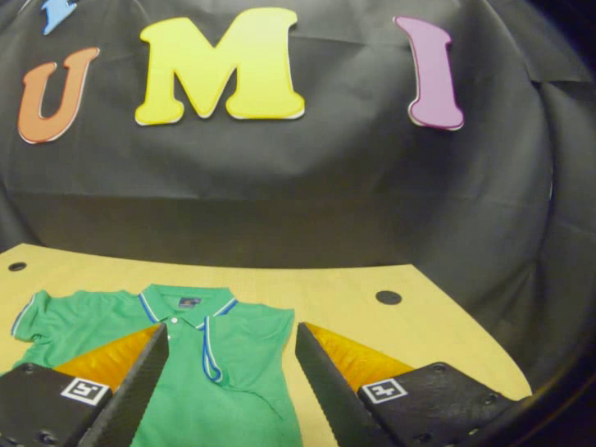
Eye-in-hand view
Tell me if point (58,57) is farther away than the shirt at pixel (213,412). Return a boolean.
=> True
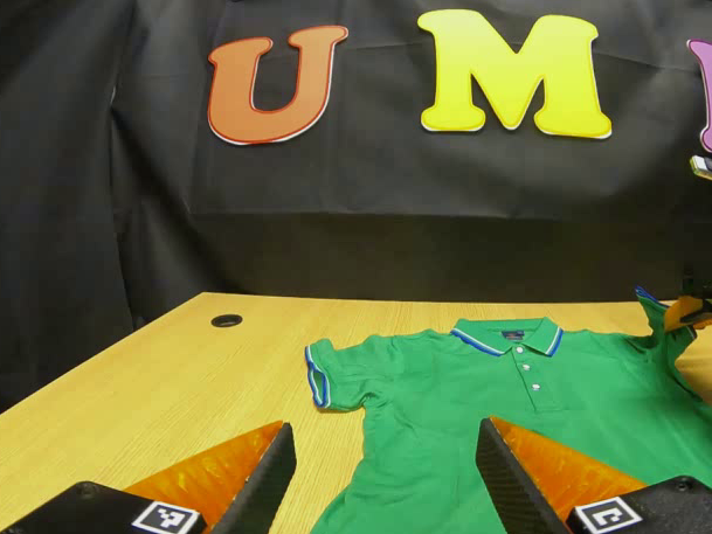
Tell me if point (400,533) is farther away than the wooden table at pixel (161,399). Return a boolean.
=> False
